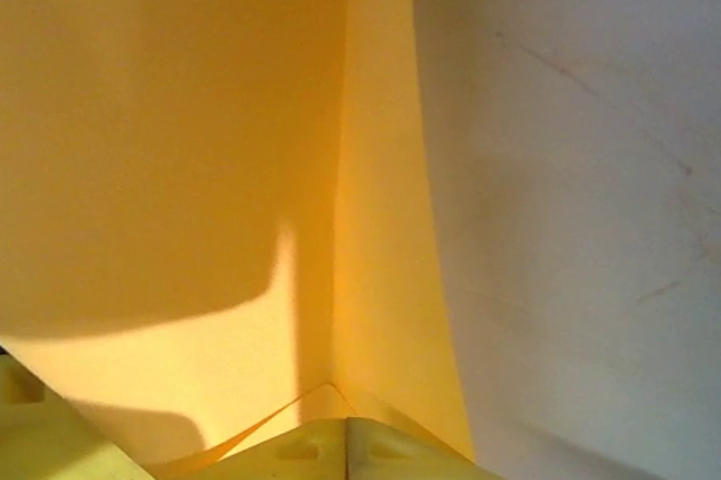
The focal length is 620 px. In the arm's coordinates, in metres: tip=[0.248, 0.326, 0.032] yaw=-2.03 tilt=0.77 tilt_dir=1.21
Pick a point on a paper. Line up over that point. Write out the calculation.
Paper: at (153, 120)
Spot straight below the gripper: (432, 377)
Gap right in the picture ~ -0.030 m
Gap up in the picture ~ 0.047 m
Picture right, in the arm's axes = (cos(yaw), sin(yaw)) = (cos(-2.03), sin(-2.03)) = (-0.443, -0.896)
Picture up, in the arm's axes = (-sin(yaw), cos(yaw)) = (0.896, -0.443)
Move = gap right * picture right + gap up * picture up = -0.030 * (-0.443, -0.896) + 0.047 * (0.896, -0.443) = (0.055, 0.006) m
Target = tip + move = (0.248, 0.326) + (0.055, 0.006) = (0.303, 0.332) m
Length of the move = sqrt(0.055**2 + 0.006**2) = 0.055 m
Lined up to begin with (within 0.02 m)? 0.055 >= 0.02, so no
